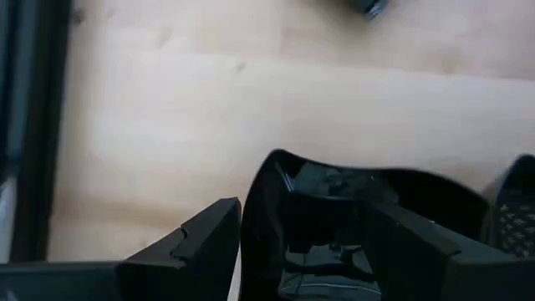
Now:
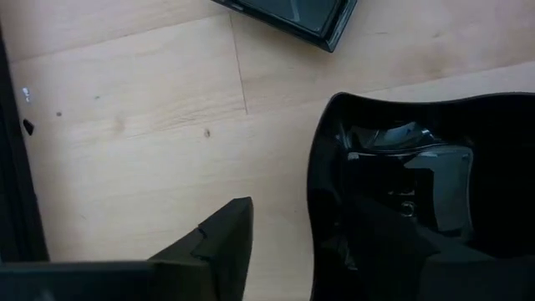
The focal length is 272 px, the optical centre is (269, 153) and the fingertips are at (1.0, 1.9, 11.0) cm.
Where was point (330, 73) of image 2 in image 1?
[362, 43]
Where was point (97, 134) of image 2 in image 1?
[140, 40]
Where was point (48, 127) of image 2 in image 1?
[97, 21]
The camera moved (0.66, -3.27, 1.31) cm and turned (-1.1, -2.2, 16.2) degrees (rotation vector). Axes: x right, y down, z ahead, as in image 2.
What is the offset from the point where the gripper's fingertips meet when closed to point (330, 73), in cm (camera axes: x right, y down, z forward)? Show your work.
In image 1: (362, 43)
Lens distortion: small
Corrected for the turn = (362, 43) rotated by (1.1, 2.2, -16.2) degrees = (338, 12)
Disparity in y = 12 - 73 = -61 px
Pixels from centre = 12 - 153 = -141 px
Depth = (focal length × move down - pixels from centre × move ahead) / disparity = (272 × (-3.27) - (-141) × 1.31) / (-61) = (-889.44 - (-184.71)) / (-61) = -704.73 / (-61) = 11.6 cm
Right of the camera = (x - centre x) × depth / focal length = (330 - 269) × 11.6 / 272 = 2.6 cm
Down from the camera = (y - centre y) × depth / focal length = (73 - 153) × 11.6 / 272 = -3.4 cm
Offset = (right, down, depth) - fingertips = (2.6, -3.4, 11.6) - (1.0, 1.9, 11.0) = (1.6, -5.3, 0.6) cm
Would closing now pinch that exact spot? no
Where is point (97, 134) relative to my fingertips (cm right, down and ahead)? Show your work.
In image 1: (140, 40)
Lens distortion: small
Corrected for the turn = (140, 40) rotated by (1.1, 2.2, -16.2) degrees = (125, 75)
Disparity in y = 75 - 134 = -59 px
Pixels from centre = 75 - 153 = -78 px
Depth = (focal length × move down - pixels from centre × move ahead) / disparity = (272 × (-3.27) - (-78) × 1.31) / (-59) = (-889.44 - (-102.18)) / (-59) = -787.26 / (-59) = 13.3 cm
Right of the camera = (x - centre x) × depth / focal length = (97 - 269) × 13.3 / 272 = -8.4 cm
Down from the camera = (y - centre y) × depth / focal length = (134 - 153) × 13.3 / 272 = -0.9 cm
Offset = (right, down, depth) - fingertips = (-8.4, -0.9, 13.3) - (1.0, 1.9, 11.0) = (-9.4, -2.8, 2.3) cm
Would closing now pinch that exact spot? no
